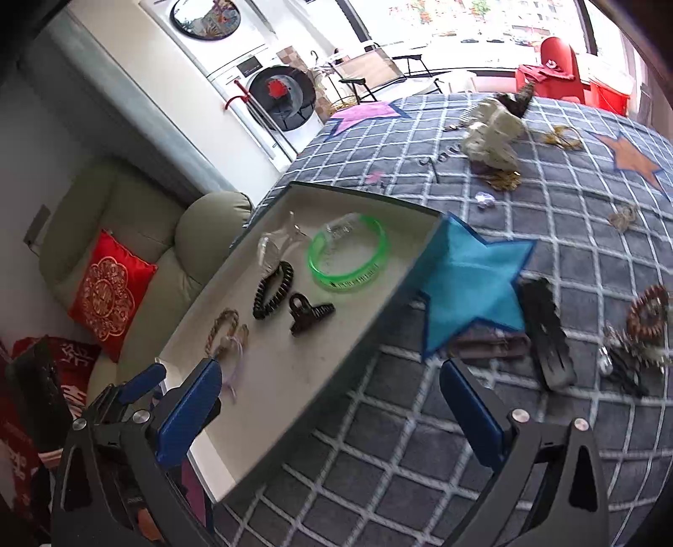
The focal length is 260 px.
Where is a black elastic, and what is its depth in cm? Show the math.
Position in the image: (263, 310)
Endpoints: (253, 315), (291, 265)
Apparent size = sqrt((291 - 253)**2 + (315 - 265)**2) = 63 px
True size ~ 6.2 cm
Depth = focal length * true size / apparent size = 260 * 6.2 / 63 = 25.6 cm
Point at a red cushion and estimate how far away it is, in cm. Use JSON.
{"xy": [113, 287], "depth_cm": 70.7}
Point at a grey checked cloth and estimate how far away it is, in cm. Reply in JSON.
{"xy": [389, 471], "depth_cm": 13.5}
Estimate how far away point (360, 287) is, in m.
0.218
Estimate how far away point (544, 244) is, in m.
0.155
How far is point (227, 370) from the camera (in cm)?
24.0
